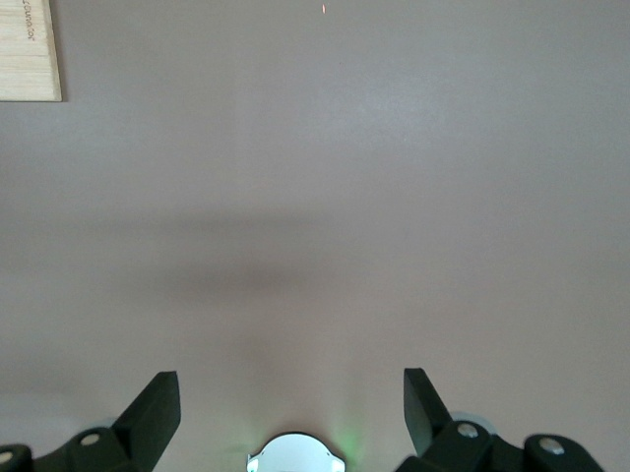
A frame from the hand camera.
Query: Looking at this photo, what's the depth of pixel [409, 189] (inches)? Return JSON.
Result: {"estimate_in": 24.6}
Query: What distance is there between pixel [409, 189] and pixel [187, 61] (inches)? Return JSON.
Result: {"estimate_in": 15.9}
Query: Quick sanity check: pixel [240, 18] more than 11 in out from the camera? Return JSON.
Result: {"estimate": true}
